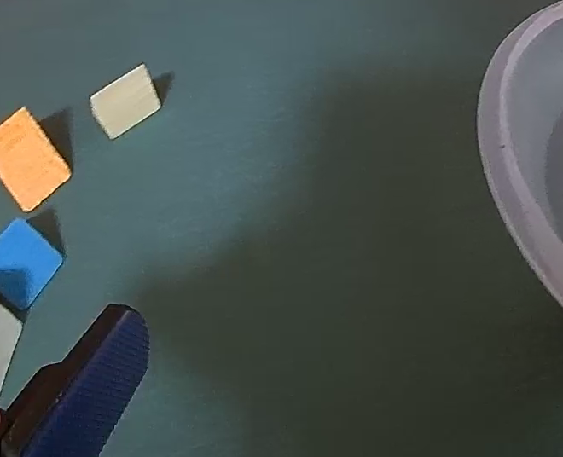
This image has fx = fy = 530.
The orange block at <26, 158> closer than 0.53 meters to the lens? yes
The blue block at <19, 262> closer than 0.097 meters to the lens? no
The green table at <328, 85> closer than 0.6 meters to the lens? yes
